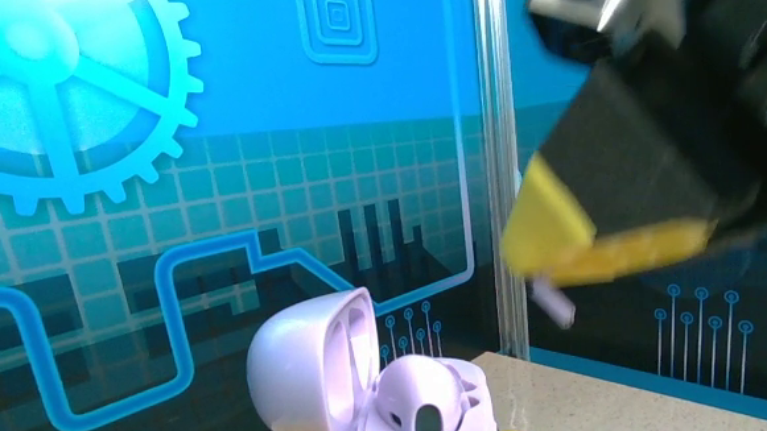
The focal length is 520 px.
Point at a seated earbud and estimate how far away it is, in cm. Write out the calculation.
Position in the image: (420, 402)
Endpoints: (375, 398), (462, 398)
Size in pixels = 462 - 375 = 87 px
Physical size ~ 1.3 cm
Depth = focal length * physical size / size in pixels = 520 * 1.3 / 87 = 7.8 cm
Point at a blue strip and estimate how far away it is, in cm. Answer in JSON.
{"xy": [763, 409], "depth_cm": 65.0}
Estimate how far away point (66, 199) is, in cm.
45.9
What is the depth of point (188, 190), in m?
0.533
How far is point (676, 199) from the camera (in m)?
0.142
